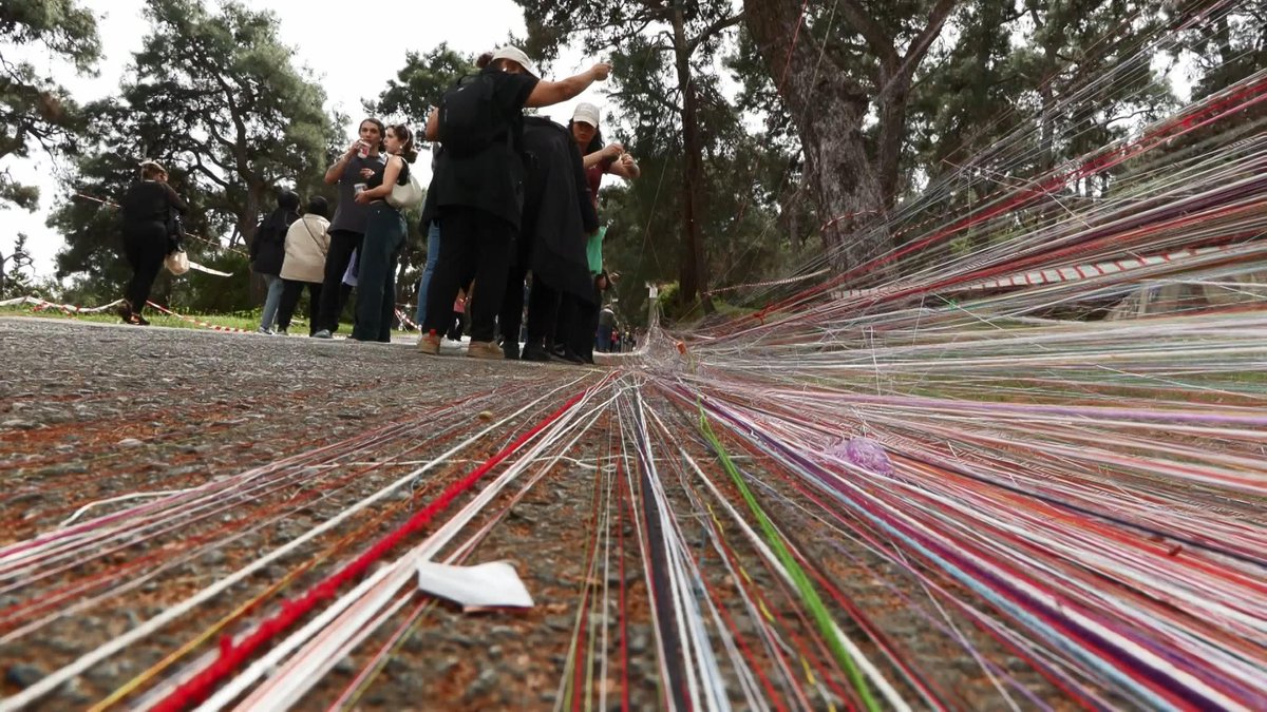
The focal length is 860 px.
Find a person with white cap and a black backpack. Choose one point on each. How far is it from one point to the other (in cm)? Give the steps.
Person with white cap: pixel (484, 185), depth ≈ 475.3 cm
Black backpack: pixel (470, 117), depth ≈ 469.7 cm
Gap across the image ≈ 36.9 cm
Depth gap = 475.3 − 469.7 = 5.6 cm
Total distance = √(gap across the image² + depth gap²) = √(36.9² + 5.6²) = 37.3 cm
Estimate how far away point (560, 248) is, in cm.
530.5
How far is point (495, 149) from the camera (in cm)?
478.3
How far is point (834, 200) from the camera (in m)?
6.830
